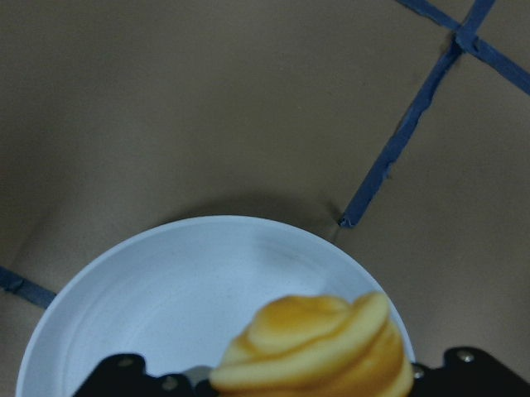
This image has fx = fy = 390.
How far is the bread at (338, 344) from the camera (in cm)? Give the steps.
Physical size ≈ 5.7 cm
Edge pixels: (230, 344), (402, 344)
Apparent size = 402 − 230 = 172 px
Depth = focal length × physical size / apparent size = 390 × 5.7 / 172 = 12.9 cm
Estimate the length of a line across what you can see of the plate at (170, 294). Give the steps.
Physical size ≈ 15.2 cm
Edge pixels: (37, 327), (353, 260)
Apparent size = √((353 − 37)² + (327 − 260)²) = 323 px
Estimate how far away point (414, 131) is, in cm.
21.6
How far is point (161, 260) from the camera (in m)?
0.197
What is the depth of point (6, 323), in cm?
20.5
